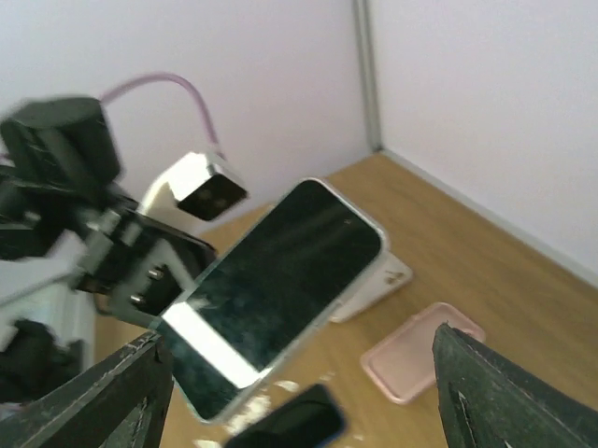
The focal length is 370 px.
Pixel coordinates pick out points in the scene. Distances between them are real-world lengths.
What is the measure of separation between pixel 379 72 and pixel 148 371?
829mm

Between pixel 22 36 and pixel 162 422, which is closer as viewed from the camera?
pixel 162 422

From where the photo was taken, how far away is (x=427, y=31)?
0.613 metres

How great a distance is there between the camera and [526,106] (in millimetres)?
508

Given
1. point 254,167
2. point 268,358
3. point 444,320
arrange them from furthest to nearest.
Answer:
point 254,167
point 444,320
point 268,358

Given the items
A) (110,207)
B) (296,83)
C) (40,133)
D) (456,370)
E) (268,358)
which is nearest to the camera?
(456,370)

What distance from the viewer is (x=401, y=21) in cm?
66.3

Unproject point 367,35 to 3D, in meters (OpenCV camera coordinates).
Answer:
(0.141, -0.399, 0.763)

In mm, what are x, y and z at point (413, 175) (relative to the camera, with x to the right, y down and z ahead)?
(244, -109, 788)

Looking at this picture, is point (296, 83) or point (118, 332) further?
point (296, 83)

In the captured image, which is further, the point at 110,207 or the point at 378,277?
the point at 378,277

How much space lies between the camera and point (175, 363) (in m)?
0.216

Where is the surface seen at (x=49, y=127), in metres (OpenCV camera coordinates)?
(-0.176, -0.069, 0.253)

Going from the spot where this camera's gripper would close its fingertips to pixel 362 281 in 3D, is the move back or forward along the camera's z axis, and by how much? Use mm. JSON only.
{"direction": "forward", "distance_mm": 110}

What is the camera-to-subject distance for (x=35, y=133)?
25.5cm

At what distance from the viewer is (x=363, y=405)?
1.470ft

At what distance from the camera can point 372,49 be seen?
0.780 metres

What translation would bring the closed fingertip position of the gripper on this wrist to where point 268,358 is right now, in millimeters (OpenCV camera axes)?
(-18, 41, 108)

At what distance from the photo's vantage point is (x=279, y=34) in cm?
70.7

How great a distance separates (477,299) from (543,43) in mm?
343

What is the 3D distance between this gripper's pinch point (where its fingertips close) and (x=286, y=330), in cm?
11.4

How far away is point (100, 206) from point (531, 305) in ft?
1.756

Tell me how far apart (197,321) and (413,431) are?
0.324 metres

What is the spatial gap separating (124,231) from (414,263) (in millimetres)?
473

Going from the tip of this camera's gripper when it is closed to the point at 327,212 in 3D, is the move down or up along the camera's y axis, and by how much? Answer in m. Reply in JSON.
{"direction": "up", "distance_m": 0.041}

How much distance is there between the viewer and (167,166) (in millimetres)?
751

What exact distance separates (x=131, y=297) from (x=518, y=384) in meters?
0.237
